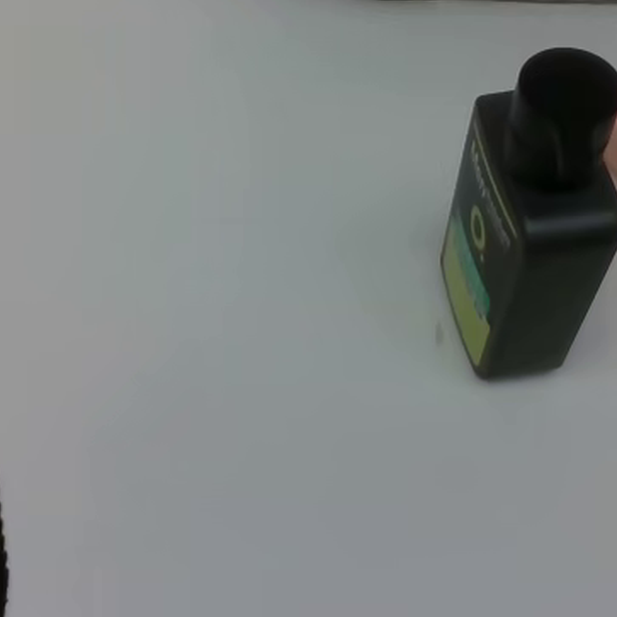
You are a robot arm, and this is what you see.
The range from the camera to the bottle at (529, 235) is 13.0 in.
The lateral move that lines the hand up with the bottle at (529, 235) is 2.7 in to the right.
